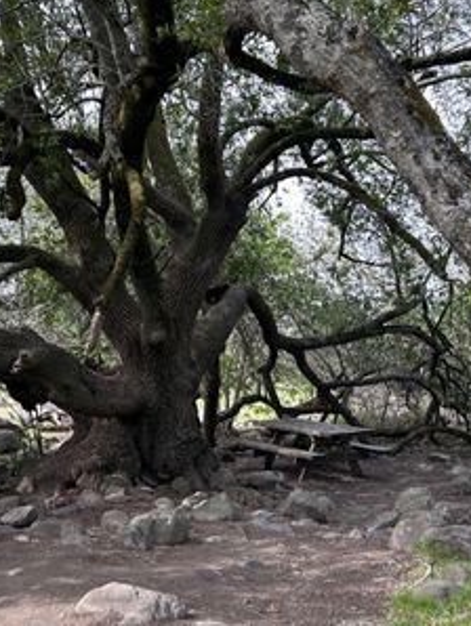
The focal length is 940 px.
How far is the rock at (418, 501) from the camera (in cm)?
851.6
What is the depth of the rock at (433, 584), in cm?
534.8
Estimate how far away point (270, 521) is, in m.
8.059
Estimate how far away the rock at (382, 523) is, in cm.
798.4
